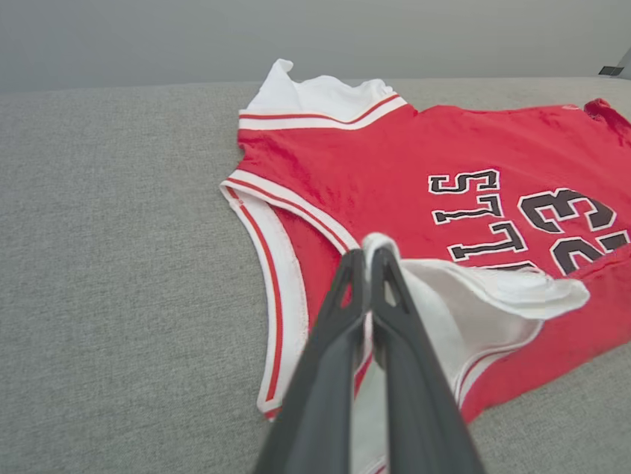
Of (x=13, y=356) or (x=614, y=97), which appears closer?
(x=13, y=356)

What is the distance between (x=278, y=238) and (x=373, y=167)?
104 mm

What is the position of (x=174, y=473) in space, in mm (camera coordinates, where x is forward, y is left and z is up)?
(170, 64, -108)

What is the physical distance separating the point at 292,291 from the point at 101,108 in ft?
0.808

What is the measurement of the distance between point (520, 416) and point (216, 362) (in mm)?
173

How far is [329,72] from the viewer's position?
0.623m

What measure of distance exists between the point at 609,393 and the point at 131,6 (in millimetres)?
664

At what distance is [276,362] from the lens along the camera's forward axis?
0.651ft

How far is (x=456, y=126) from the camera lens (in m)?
0.337

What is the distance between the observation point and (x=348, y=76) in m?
0.634

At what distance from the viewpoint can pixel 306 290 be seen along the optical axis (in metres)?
0.222

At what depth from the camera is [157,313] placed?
0.212 meters

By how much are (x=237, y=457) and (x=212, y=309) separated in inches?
3.07

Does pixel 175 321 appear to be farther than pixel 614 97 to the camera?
No

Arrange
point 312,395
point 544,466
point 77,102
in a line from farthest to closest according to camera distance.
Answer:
point 77,102, point 544,466, point 312,395

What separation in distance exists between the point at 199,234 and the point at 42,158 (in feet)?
0.455

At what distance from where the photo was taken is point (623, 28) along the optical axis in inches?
25.05

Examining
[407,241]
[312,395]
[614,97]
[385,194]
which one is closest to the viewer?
[312,395]

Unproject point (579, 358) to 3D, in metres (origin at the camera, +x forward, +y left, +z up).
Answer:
(0.214, -0.168, -0.078)

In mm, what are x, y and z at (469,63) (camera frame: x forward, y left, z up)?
(652, -288, 325)

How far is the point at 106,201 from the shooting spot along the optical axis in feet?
0.844

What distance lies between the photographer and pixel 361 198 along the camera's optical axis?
0.271 m
